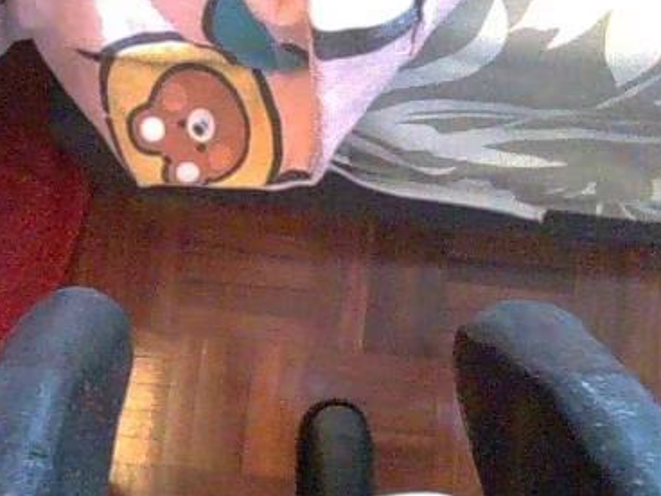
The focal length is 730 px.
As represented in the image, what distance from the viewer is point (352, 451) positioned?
655 mm

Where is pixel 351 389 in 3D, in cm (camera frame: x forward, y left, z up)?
(69.4, -1.7, -13.5)

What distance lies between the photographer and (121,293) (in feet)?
2.198

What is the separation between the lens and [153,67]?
0.920 feet

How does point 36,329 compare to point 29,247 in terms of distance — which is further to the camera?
point 29,247

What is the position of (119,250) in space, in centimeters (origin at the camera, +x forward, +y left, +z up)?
(67.5, 20.3, -0.2)

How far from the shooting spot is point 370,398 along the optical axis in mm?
696

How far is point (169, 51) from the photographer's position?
0.907 ft

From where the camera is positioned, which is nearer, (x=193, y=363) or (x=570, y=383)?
(x=570, y=383)

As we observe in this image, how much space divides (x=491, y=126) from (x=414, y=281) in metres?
0.337

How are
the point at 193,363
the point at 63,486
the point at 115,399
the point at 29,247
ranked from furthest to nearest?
the point at 193,363 > the point at 29,247 > the point at 115,399 > the point at 63,486

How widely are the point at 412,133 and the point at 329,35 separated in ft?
0.545

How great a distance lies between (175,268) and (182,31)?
43.1 centimetres

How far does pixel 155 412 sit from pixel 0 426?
0.632 m

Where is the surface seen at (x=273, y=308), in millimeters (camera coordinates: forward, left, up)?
(694, 57, -58)

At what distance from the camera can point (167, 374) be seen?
26.33 inches

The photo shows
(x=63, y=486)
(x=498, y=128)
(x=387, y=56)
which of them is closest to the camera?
(x=63, y=486)

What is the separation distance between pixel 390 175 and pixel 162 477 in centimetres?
37.9

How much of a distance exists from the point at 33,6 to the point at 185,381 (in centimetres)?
44.7

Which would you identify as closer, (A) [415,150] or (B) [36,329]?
(B) [36,329]

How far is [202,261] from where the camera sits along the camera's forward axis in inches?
27.04

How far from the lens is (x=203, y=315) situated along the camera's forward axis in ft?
2.235

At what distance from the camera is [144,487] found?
2.136 ft
